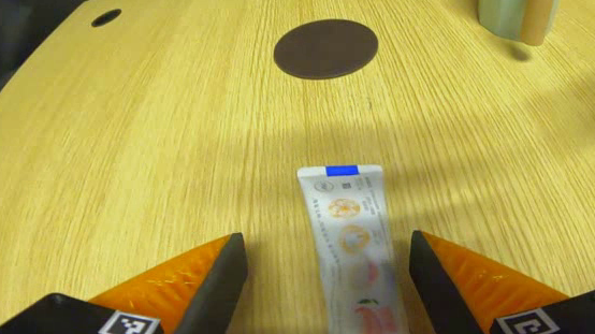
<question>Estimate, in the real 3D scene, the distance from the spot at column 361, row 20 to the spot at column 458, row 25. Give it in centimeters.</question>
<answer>Around 9.5 cm.</answer>
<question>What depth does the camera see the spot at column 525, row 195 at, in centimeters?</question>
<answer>Around 16.5 cm.</answer>
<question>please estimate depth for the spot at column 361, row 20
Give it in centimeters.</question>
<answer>Around 29.8 cm.</answer>
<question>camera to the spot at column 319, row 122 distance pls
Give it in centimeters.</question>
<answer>Around 22.9 cm.</answer>
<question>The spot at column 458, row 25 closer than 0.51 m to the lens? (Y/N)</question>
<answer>Y.</answer>
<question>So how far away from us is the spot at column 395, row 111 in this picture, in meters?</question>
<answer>Around 0.222 m.</answer>
